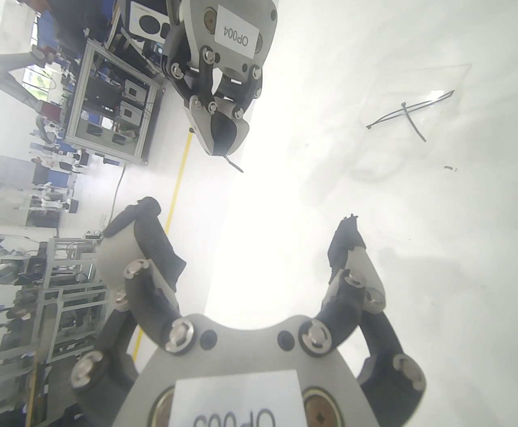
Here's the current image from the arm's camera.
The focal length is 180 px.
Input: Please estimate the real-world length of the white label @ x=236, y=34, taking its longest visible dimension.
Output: Best guess, 1.3 inches.
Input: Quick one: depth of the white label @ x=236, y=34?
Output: It's roughly 5.0 inches from the lens.
